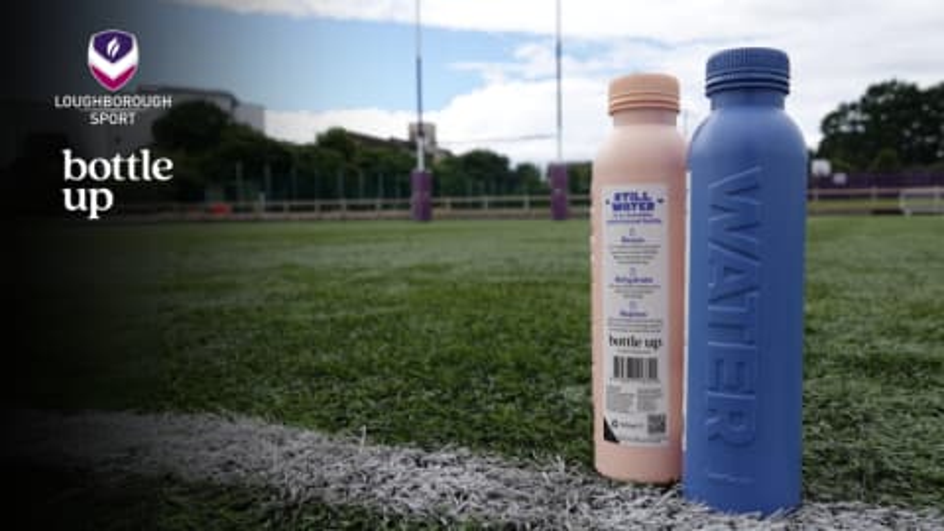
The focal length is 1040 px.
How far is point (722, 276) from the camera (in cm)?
52.0
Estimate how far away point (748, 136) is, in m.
0.514
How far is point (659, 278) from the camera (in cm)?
55.9
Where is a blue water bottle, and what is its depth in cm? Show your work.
Location: (746, 292)
Endpoints: (742, 512), (750, 48)
Apparent size = √((750 - 742)² + (512 - 48)²) = 464 px
Actual size ≈ 23.3 cm
Depth = focal length · actual size / apparent size = 1040 · 23.3 / 464 = 52.2 cm
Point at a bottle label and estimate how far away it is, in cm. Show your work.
Location: (636, 313)
Endpoints: (634, 185), (636, 445)
Apparent size = √((636 - 634)² + (445 - 185)²) = 260 px
Actual size ≈ 14.1 cm
Depth = focal length · actual size / apparent size = 1040 · 14.1 / 260 = 56.4 cm
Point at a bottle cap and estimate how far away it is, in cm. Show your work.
Location: (748, 69)
Endpoints: (707, 71), (789, 67)
Apparent size = √((789 - 707)² + (71 - 67)²) = 82 px
Actual size ≈ 4.2 cm
Depth = focal length · actual size / apparent size = 1040 · 4.2 / 82 = 53.3 cm
